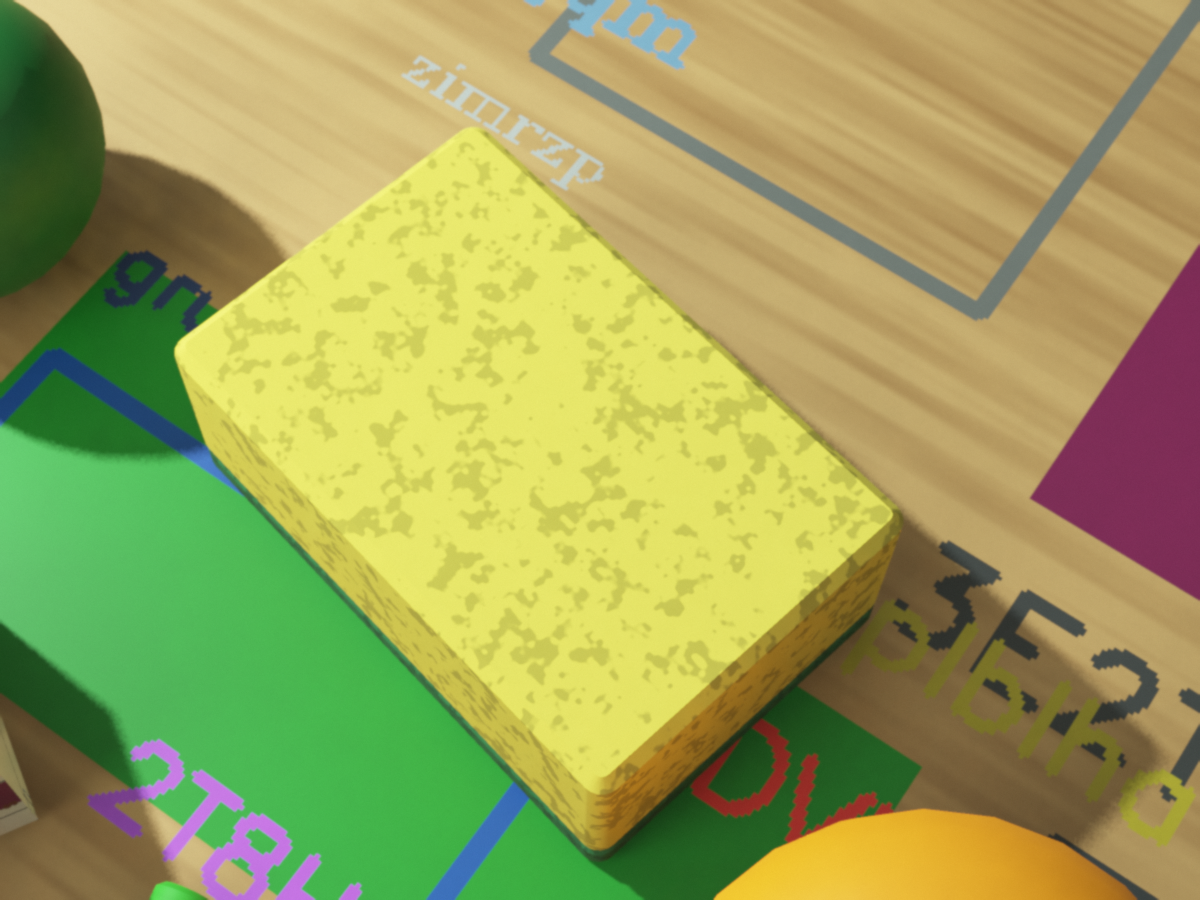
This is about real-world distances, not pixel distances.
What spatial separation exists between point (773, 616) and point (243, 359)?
9.3 centimetres

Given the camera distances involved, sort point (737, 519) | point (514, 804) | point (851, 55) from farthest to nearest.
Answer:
1. point (851, 55)
2. point (514, 804)
3. point (737, 519)

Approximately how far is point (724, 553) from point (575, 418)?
0.03m

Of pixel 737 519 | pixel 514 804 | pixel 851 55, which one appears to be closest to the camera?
pixel 737 519

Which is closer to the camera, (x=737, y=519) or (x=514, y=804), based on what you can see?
(x=737, y=519)

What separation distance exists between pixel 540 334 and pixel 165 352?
82 mm

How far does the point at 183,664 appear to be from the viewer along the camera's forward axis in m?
0.34

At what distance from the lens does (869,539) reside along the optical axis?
0.31 meters

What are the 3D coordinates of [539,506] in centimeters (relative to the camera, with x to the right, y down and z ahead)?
(-0.9, 0.9, 31.1)

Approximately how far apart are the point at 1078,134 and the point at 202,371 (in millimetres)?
177

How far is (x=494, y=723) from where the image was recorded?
0.31 m

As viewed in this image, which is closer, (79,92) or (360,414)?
(360,414)

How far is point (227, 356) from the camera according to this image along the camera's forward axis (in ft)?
1.05

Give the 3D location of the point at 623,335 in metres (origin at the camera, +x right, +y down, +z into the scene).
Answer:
(0.004, -0.018, 0.324)

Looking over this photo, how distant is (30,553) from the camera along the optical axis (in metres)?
0.35

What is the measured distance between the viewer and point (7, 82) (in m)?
0.33

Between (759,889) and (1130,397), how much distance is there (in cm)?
14.0

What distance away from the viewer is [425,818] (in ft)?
1.08

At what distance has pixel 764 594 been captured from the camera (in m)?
0.30

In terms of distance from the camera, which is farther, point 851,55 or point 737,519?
point 851,55

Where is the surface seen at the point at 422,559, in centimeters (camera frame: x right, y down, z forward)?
(-2.7, 1.7, 30.7)

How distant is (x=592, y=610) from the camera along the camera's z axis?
11.95 inches
